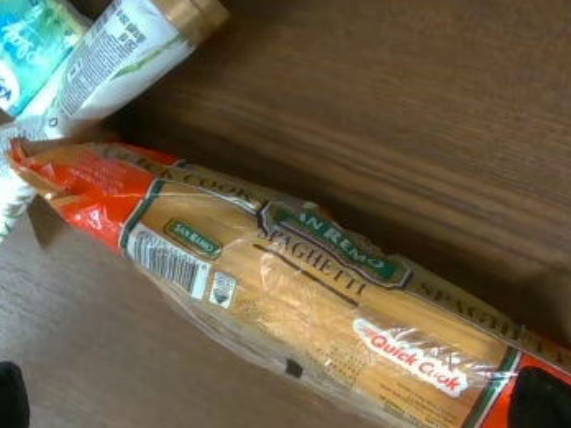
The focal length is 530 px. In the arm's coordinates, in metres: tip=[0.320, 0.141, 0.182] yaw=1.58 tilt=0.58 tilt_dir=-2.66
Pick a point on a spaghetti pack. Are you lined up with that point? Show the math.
Spaghetti pack: at (310, 307)
Going straight down, the gripper lands at: (359, 305)
Offset right in the picture ≈ -0.021 m
Offset up in the picture ≈ -0.002 m
Picture right, in the arm's axes = (cos(yaw), sin(yaw)) = (cos(1.58), sin(1.58)) = (-0.009, 1.000)
Picture up, in the arm's axes = (-sin(yaw), cos(yaw)) = (-1.000, -0.009)
Move = offset right · picture right + offset up · picture up = -0.021 · (-0.009, 1.000) + (-0.002) · (-1.000, -0.009) = (0.002, -0.021) m
Target = tip + move = (0.320, 0.141) + (0.002, -0.021) = (0.322, 0.120) m
Length of the move = √(0.002² + (-0.021)²) = 0.021 m
Lined up (within 0.02 m)? 0.021 ≥ 0.02, so no
